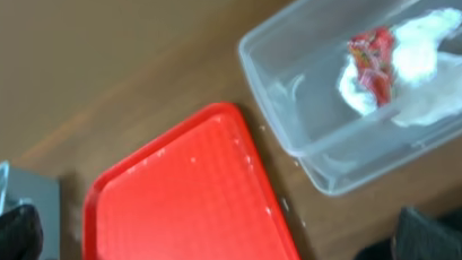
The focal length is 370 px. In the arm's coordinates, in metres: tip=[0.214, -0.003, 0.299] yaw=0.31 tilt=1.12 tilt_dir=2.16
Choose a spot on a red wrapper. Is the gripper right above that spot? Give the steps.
Red wrapper: pixel (372, 44)
Going straight down, the gripper lands: below the image
Error right in the image ≈ 0.044 m
Error up in the image ≈ 0.269 m
Image right, in the arm's axes = (cos(yaw), sin(yaw)) = (cos(0.31), sin(0.31)) = (0.952, 0.305)
Image up, in the arm's axes = (-sin(yaw), cos(yaw)) = (-0.305, 0.952)
Move = error right * image right + error up * image up = 0.044 * (0.952, 0.305) + 0.269 * (-0.305, 0.952) = (-0.040, 0.270) m
Target = tip + move = (0.214, -0.003) + (-0.040, 0.270) = (0.174, 0.267) m
Distance to move = sqrt((-0.040)^2 + 0.270^2) = 0.273 m
Lined up (within 0.02 m)? 0.273 >= 0.02, so no
